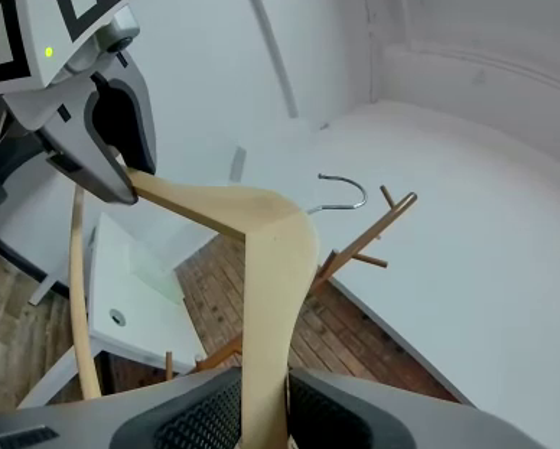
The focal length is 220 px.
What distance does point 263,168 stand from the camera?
5.217 ft

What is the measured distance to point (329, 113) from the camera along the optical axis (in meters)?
1.637

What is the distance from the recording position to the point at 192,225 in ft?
4.532

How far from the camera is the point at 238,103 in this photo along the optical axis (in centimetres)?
127.2

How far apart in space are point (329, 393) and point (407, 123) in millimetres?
1861

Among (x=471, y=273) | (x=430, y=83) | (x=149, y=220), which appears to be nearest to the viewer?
(x=471, y=273)

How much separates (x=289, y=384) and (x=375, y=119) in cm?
192.9

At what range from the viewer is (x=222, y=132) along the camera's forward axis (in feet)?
4.317

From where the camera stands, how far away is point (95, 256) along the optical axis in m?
0.656

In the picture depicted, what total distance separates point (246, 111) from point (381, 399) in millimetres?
1505

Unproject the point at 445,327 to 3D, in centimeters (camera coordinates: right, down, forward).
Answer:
(55.8, 32.4, 57.6)

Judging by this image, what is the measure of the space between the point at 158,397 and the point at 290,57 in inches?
65.03

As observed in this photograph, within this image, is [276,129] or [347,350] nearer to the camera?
[347,350]

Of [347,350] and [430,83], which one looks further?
[430,83]

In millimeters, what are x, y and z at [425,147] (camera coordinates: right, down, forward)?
(896, -500, 1212)

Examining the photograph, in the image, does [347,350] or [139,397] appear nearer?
[139,397]

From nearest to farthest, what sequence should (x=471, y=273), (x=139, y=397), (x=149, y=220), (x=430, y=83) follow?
(x=139, y=397)
(x=471, y=273)
(x=149, y=220)
(x=430, y=83)

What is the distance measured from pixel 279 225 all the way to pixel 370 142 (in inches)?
60.18

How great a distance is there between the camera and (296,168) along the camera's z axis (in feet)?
4.752

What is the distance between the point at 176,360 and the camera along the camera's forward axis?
2.117ft

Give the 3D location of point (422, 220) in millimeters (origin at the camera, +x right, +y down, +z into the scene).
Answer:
(633, -34, 884)

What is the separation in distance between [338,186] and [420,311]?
2.519ft

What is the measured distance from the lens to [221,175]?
57.09 inches
